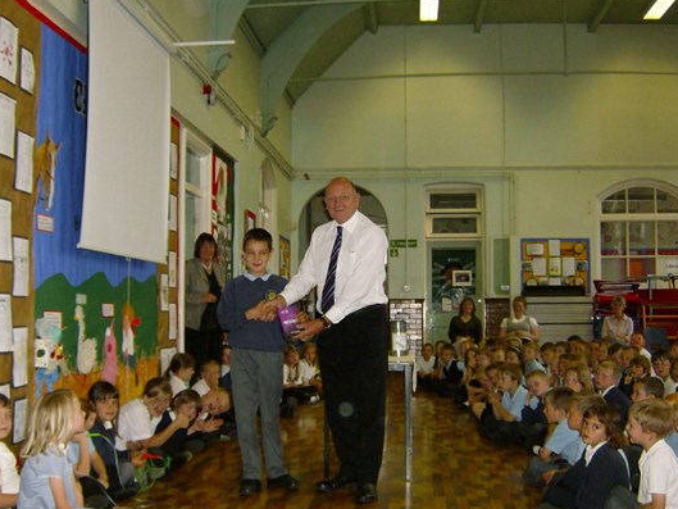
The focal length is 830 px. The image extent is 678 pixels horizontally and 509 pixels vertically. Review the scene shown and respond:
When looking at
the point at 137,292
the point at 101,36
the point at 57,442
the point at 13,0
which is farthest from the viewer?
the point at 137,292

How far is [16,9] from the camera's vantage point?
13.8 ft

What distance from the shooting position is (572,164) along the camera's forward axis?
1391 cm

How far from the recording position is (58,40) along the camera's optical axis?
4731mm

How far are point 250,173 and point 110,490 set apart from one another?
6.67 metres

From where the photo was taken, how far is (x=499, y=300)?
1370cm

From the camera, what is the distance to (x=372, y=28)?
1396 centimetres

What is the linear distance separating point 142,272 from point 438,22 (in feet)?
30.9

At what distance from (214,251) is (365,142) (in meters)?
7.36

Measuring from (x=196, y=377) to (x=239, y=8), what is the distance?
3776mm

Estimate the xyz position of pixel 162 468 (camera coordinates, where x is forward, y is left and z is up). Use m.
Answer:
(4.86, 1.04, -1.26)

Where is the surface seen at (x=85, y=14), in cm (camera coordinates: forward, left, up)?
(510, 157, 148)

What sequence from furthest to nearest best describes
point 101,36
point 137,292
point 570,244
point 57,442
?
point 570,244 → point 137,292 → point 101,36 → point 57,442

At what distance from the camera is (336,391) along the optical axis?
428 centimetres

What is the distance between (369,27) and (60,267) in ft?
33.6

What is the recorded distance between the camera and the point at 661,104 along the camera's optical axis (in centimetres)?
1387

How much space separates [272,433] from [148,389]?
1.05 m

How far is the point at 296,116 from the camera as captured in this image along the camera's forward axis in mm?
14304

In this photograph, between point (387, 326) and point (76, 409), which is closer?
point (76, 409)

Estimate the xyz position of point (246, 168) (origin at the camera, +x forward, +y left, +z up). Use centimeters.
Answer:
(1028, 115, 107)

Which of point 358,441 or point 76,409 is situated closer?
point 76,409

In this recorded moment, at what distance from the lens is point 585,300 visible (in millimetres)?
13020

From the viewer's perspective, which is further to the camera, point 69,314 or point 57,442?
point 69,314
